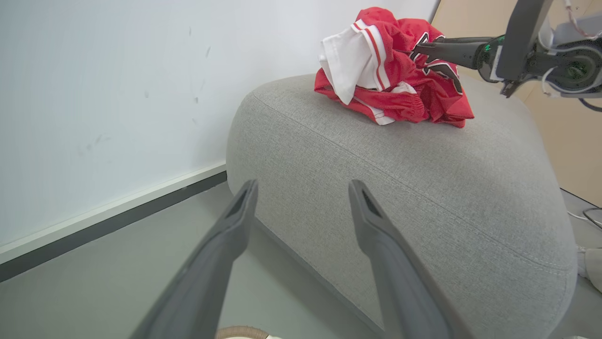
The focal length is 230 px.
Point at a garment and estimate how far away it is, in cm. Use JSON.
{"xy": [393, 84], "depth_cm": 30.6}
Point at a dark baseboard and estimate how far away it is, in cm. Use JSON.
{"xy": [134, 213], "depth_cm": 48.4}
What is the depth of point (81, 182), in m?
0.38
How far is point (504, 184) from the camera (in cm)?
27.8
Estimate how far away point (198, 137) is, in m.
0.52
